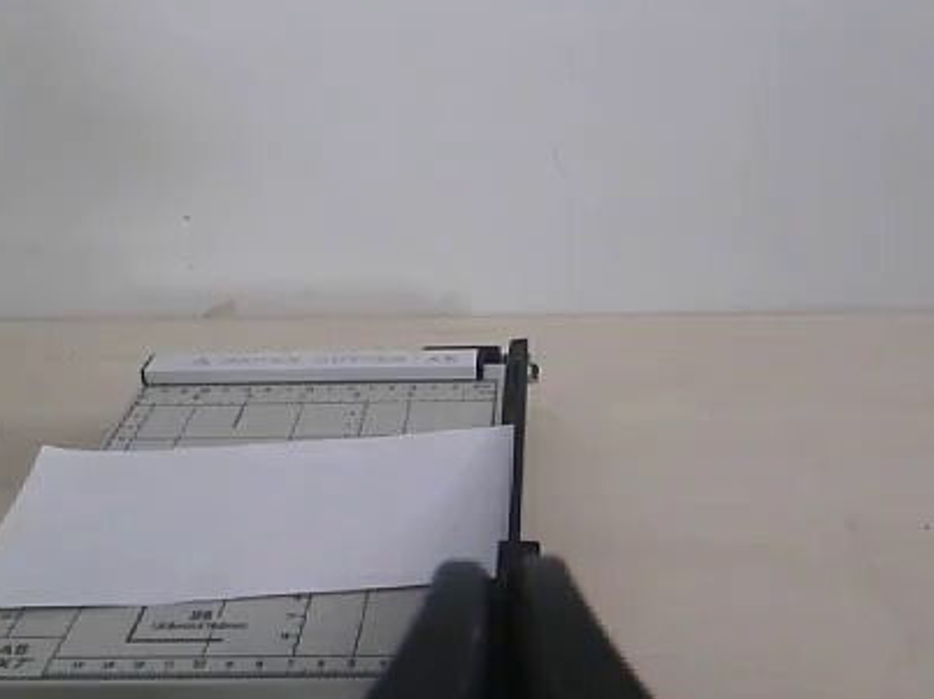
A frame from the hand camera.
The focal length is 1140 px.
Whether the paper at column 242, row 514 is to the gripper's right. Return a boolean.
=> false
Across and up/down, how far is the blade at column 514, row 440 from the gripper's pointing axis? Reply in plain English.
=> The alignment correction needed for the blade at column 514, row 440 in the gripper's own frame is 0.009 meters to the right and 0.148 meters down.
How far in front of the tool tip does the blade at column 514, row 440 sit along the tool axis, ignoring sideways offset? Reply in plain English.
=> The approach-axis offset between the TCP and the blade at column 514, row 440 is 0.354 meters.
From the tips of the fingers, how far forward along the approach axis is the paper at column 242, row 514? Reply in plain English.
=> Depth-wise, along the approach, the paper at column 242, row 514 lies in front of the fingers by 0.307 meters.
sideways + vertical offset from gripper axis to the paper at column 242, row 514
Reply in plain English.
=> The alignment correction needed for the paper at column 242, row 514 in the end effector's frame is 0.101 meters to the left and 0.158 meters down.
